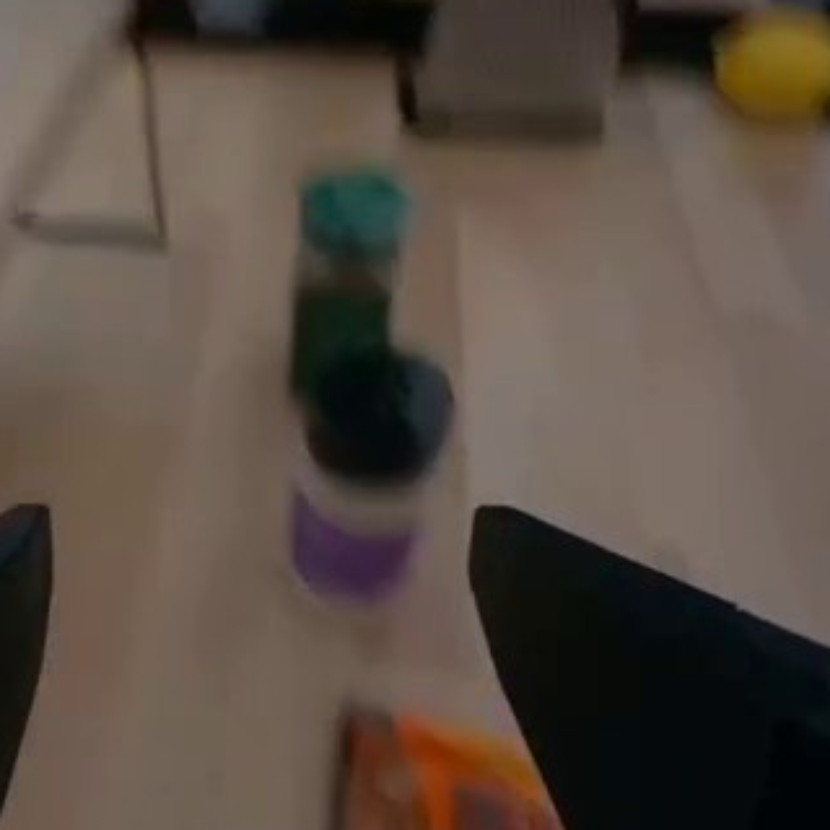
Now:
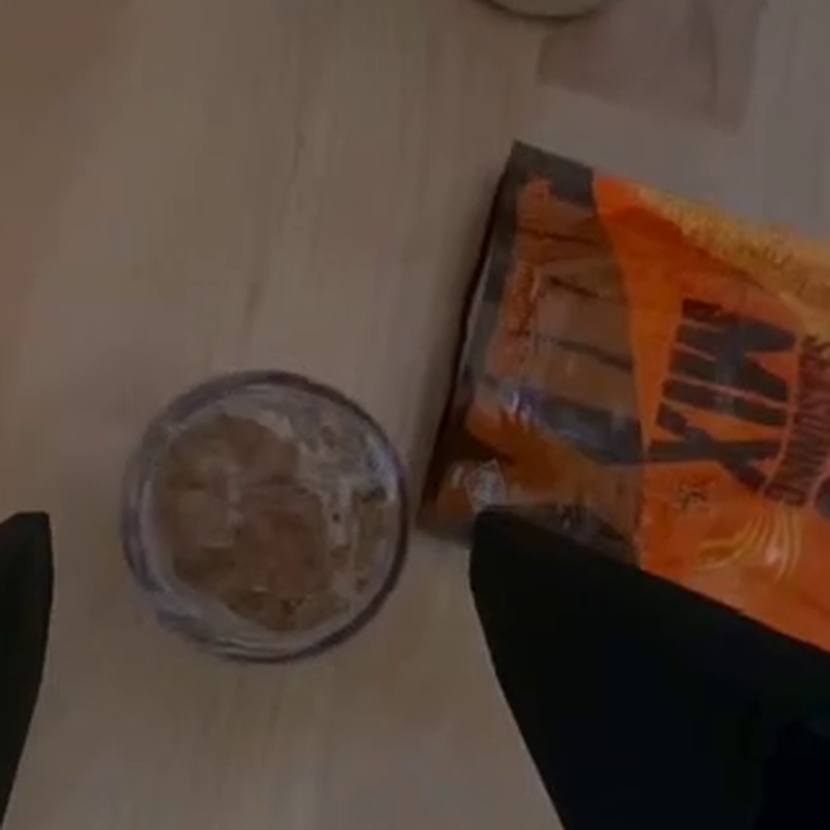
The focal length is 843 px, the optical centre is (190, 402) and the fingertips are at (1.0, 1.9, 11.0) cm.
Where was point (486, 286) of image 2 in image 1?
[343, 793]
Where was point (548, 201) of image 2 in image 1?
[369, 737]
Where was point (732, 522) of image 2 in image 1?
out of view
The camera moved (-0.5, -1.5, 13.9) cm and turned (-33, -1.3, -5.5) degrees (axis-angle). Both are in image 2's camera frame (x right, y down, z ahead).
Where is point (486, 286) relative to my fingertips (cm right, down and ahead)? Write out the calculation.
Same point in image 1: (343, 793)
Lens distortion: small
With the camera's turn undone = (343, 793) rotated by (33, 1.3, 5.5) degrees = (337, 295)
Parallax in x = 337 - 486 = -149 px
Pixels from centre = 337 - 190 = 147 px
Depth = (focal length * move right - pixels from centre * move ahead) / parallax = (843 * (-0.5) - 147 * 13.9) / (-149) = (-421.5 - 2043.3) / (-149) = -2464.8 / (-149) = 16.5 cm
Right of the camera = (x - centre x) * depth / focal length = (486 - 190) * 16.5 / 843 = 5.8 cm
Down from the camera = (y - centre y) * depth / focal length = (286 - 402) * 16.5 / 843 = -2.3 cm
Offset = (right, down, depth) - fingertips = (5.8, -2.3, 16.5) - (1.0, 1.9, 11.0) = (4.8, -4.2, 5.5) cm
Between the fingers? no
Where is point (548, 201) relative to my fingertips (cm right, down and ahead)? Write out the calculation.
Same point in image 1: (369, 737)
Lens distortion: small
With the camera's turn undone = (369, 737) rotated by (33, 1.3, 5.5) degrees = (370, 250)
Parallax in x = 370 - 548 = -178 px
Pixels from centre = 370 - 190 = 180 px
Depth = (focal length * move right - pixels from centre * move ahead) / parallax = (843 * (-0.5) - 180 * 13.9) / (-178) = (-421.5 - 2502) / (-178) = -2923.5 / (-178) = 16.4 cm
Right of the camera = (x - centre x) * depth / focal length = (548 - 190) * 16.4 / 843 = 7.0 cm
Down from the camera = (y - centre y) * depth / focal length = (201 - 402) * 16.4 / 843 = -3.9 cm
Offset = (right, down, depth) - fingertips = (7.0, -3.9, 16.4) - (1.0, 1.9, 11.0) = (6.0, -5.8, 5.4) cm
Between the fingers? no
